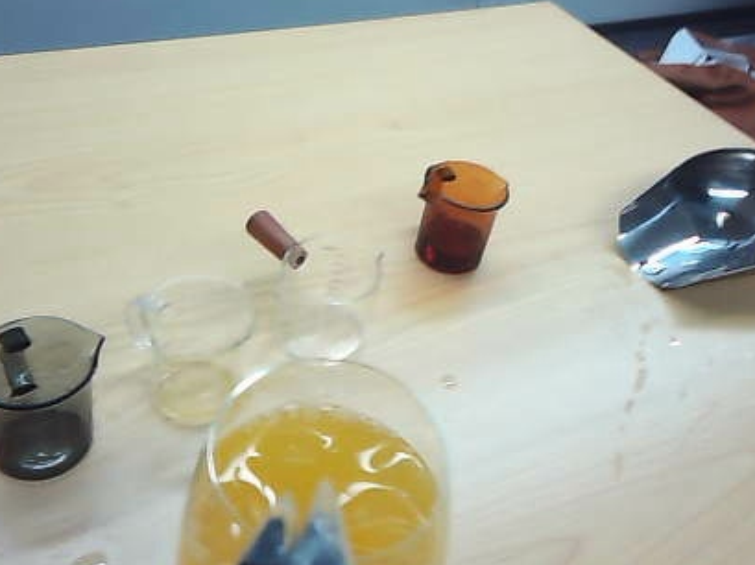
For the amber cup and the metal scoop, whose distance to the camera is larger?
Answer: The metal scoop is the farther one.
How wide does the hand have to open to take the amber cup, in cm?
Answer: 4.9 cm or so.
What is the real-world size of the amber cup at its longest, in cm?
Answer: It comes to about 8.1 cm.
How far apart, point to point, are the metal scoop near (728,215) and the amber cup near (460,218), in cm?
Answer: 26.1 cm
